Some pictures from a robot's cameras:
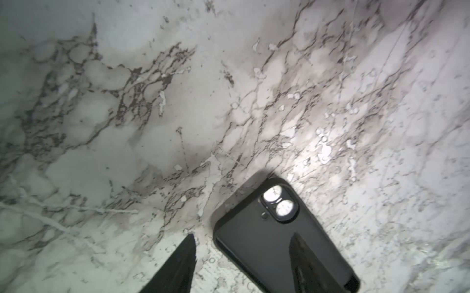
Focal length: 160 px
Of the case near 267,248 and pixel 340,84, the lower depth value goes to pixel 340,84.
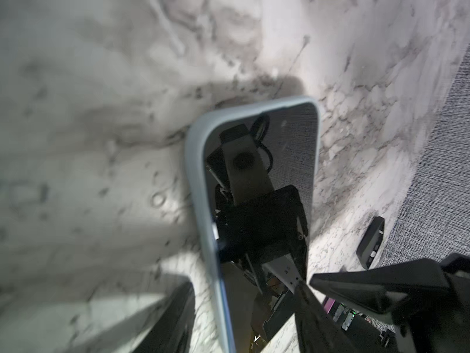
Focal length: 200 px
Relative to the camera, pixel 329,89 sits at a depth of 12.2 centimeters.
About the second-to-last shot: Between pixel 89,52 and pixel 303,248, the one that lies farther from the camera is pixel 89,52.
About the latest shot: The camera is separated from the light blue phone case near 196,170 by 7.2 centimeters.
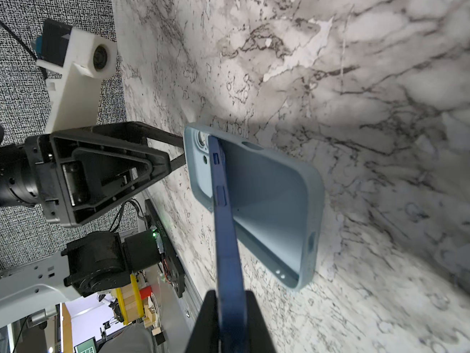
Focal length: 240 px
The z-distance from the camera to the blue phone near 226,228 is 9.2 centimeters.
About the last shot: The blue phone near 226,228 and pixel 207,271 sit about 22.7 centimeters from each other.
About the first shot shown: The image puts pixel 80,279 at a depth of 12.7 centimeters.
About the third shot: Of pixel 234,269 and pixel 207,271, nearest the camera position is pixel 234,269.
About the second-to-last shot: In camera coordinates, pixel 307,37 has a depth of 9.6 centimeters.
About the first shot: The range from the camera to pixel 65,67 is 9.9 centimeters.
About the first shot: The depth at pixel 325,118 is 13.0 centimeters.
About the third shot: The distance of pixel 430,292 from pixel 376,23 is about 9.3 centimeters.
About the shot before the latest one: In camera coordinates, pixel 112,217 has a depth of 6.4 centimeters.
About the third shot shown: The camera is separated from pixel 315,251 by 12.7 centimeters.
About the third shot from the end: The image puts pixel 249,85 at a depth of 11.7 centimeters.
